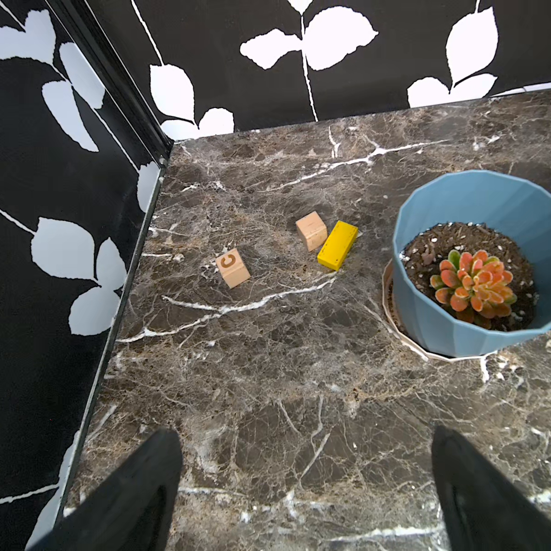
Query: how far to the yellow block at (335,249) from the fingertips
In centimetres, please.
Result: ~29.8 centimetres
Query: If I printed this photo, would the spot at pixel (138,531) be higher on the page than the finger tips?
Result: no
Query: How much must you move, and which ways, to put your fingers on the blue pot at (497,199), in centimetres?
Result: right by 17.2 centimetres, up by 1.4 centimetres and forward by 20.8 centimetres
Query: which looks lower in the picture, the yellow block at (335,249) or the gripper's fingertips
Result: the gripper's fingertips
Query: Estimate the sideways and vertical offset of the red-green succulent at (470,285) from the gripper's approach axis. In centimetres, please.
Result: right by 13.3 centimetres and down by 3.7 centimetres
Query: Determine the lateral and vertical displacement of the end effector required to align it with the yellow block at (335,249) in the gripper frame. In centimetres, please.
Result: right by 3.8 centimetres and down by 6.6 centimetres
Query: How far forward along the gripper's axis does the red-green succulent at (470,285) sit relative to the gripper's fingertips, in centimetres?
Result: ~15.3 centimetres
